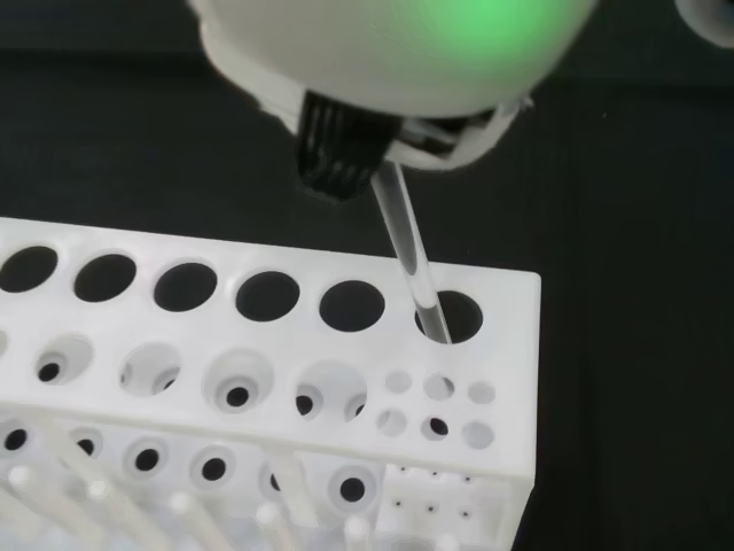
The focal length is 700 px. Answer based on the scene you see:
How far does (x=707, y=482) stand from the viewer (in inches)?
10.79

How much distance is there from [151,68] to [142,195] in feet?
0.36

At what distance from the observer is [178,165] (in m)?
0.39

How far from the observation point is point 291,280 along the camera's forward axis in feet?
0.79

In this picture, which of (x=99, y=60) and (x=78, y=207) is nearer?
(x=78, y=207)

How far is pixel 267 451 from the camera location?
8.33 inches

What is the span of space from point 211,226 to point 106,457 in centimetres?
12.7

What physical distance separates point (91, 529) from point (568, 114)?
0.32 meters

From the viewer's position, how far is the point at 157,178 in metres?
0.39

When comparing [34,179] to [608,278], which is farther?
[34,179]

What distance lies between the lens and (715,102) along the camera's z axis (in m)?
0.40

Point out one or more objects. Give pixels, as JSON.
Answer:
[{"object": "white test tube rack", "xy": [265, 379]}, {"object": "glass rod", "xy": [407, 256]}]

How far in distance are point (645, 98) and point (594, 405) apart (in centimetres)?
20.4

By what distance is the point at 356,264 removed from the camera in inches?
9.33

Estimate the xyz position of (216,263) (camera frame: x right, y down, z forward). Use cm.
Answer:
(-5.3, -0.5, 24.1)

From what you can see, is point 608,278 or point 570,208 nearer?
point 608,278

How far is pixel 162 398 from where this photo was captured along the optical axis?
21.1 cm

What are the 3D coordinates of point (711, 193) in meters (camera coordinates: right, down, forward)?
(0.175, -0.043, 0.363)
